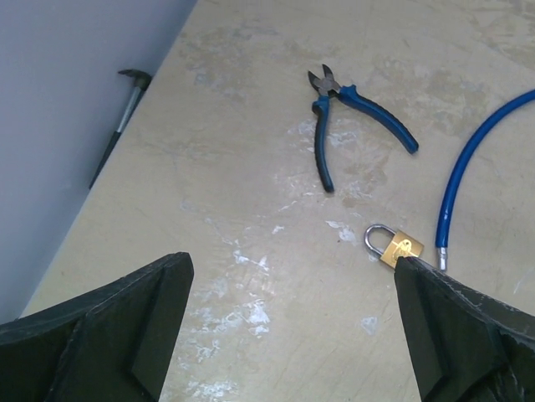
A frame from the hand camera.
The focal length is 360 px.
Centering the tool tip on the padlock at (403, 247) calls for a sideways translation of ten centimetres right.
To be level with the padlock at (403, 247), the gripper must still advance thirteen centimetres.
